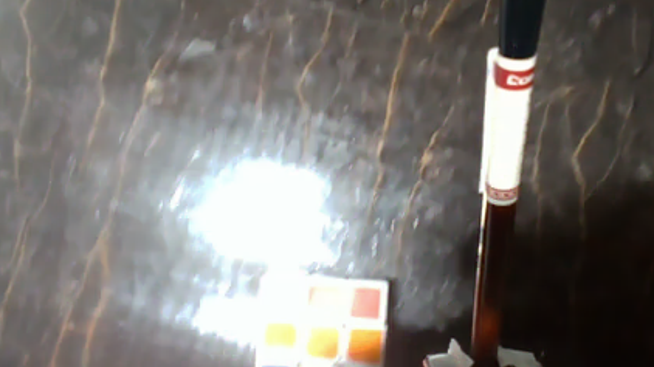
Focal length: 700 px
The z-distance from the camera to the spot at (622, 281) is 35.4 centimeters.
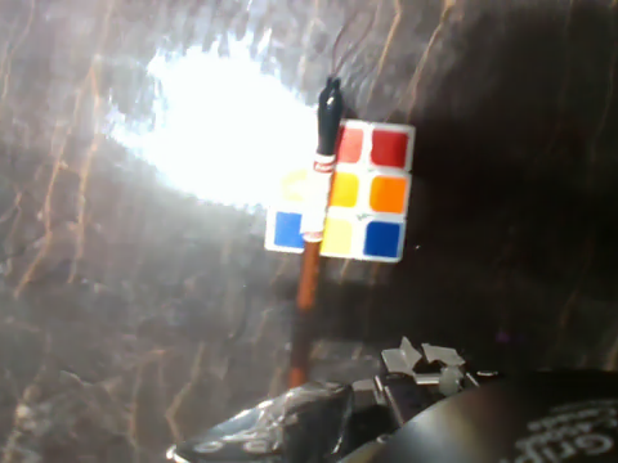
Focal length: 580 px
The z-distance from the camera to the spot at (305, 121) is 28.0 centimeters.
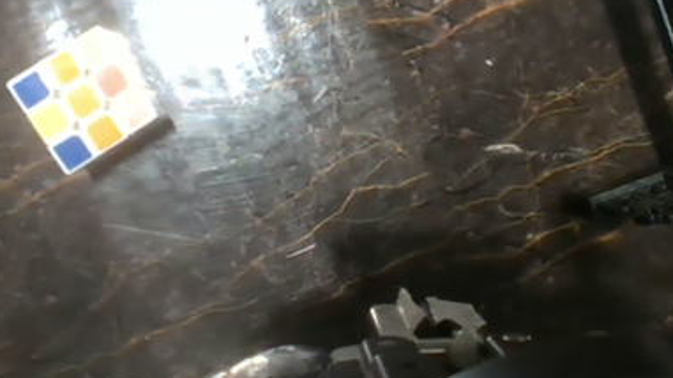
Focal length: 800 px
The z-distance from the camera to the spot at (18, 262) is 45.0 centimeters.
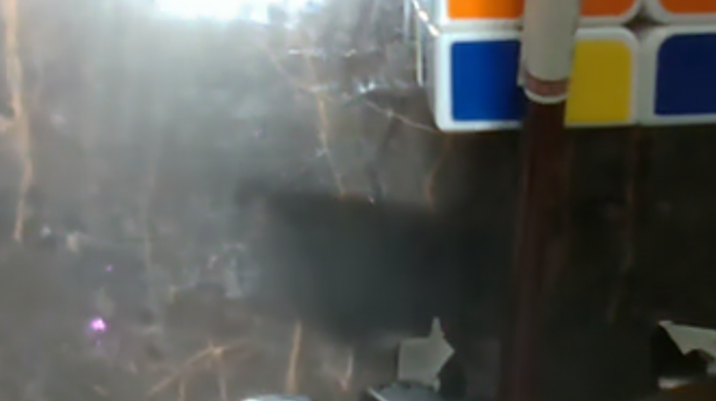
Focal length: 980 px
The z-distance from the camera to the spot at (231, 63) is 22.7 centimeters.
